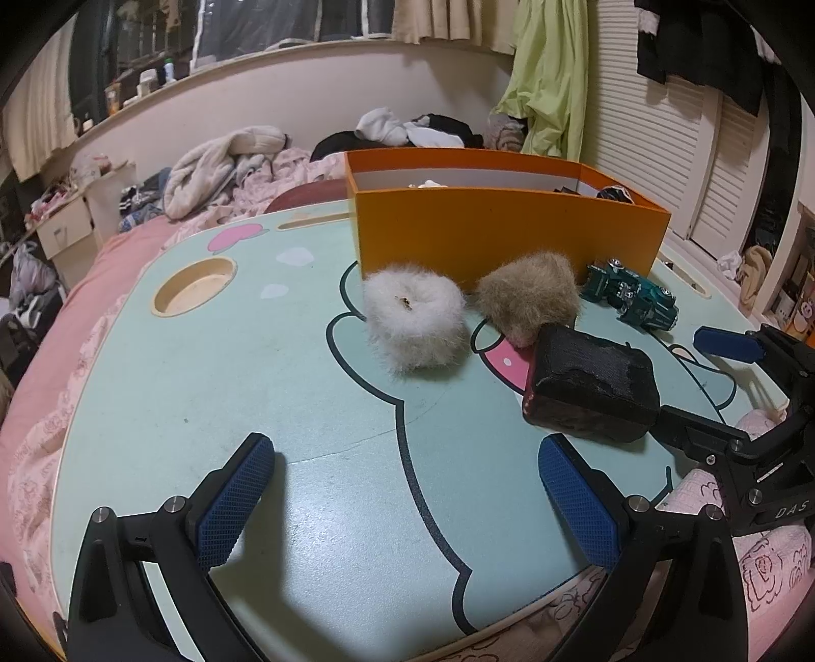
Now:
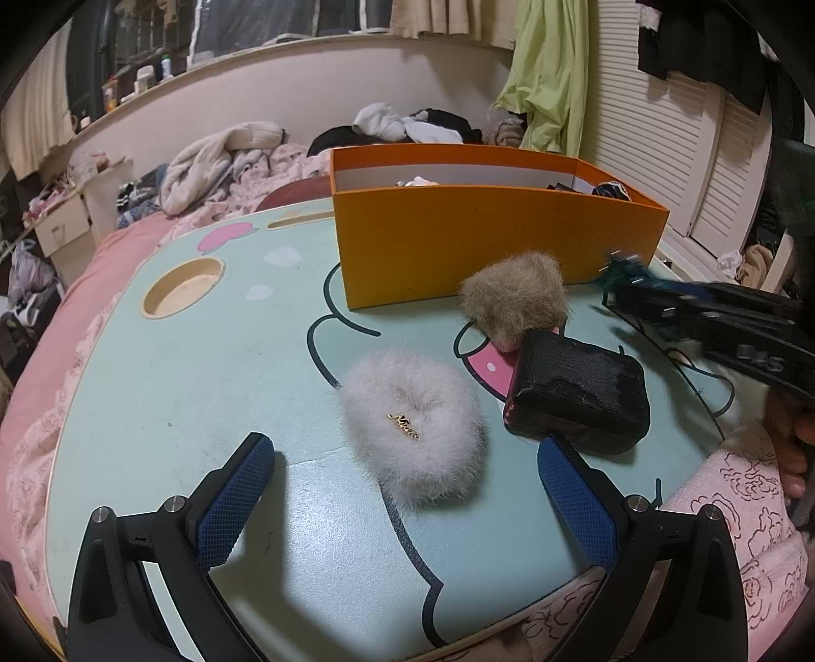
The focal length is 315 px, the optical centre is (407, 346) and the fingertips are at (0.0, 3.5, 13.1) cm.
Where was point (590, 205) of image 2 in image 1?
[596, 208]
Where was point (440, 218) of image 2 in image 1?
[454, 219]
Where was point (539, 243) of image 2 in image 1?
[550, 243]
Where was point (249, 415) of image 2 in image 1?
[269, 410]
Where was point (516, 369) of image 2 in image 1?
[534, 362]
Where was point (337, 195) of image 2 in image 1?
[359, 194]
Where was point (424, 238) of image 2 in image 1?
[440, 238]
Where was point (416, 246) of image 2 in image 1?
[433, 245]
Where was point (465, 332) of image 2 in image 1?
[481, 329]
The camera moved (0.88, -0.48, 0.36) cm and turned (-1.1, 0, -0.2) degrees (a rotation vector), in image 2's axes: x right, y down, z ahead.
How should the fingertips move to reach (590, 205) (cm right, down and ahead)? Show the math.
In image 1: (596, 208)
Lens distortion: too large to triangulate
Depth by eye ≈ 14.4 cm
Right of the camera ≈ 10.4 cm
Down from the camera ≈ -8.0 cm
From the fingertips = (right, down, depth) - fingertips = (10.4, -8.0, 14.4) - (0.0, 3.5, 13.1) = (10.4, -11.5, 1.3) cm
Between the fingers? no
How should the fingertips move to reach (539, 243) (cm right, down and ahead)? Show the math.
In image 1: (550, 243)
Lens distortion: too large to triangulate
Depth by eye ≈ 15.9 cm
Right of the camera ≈ 7.4 cm
Down from the camera ≈ -5.7 cm
From the fingertips = (right, down, depth) - fingertips = (7.4, -5.7, 15.9) - (0.0, 3.5, 13.1) = (7.4, -9.2, 2.8) cm
Between the fingers? no
